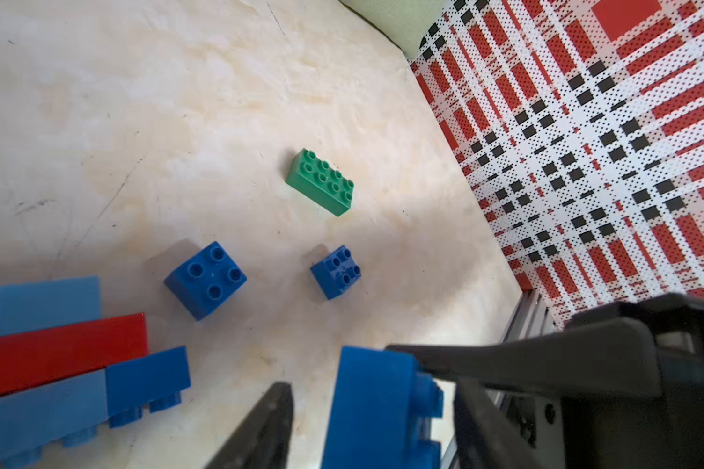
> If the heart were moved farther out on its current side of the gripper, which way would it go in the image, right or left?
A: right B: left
B
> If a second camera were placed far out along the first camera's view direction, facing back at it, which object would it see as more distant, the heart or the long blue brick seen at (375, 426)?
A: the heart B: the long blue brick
B
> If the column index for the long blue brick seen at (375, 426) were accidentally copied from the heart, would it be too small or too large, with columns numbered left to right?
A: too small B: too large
A
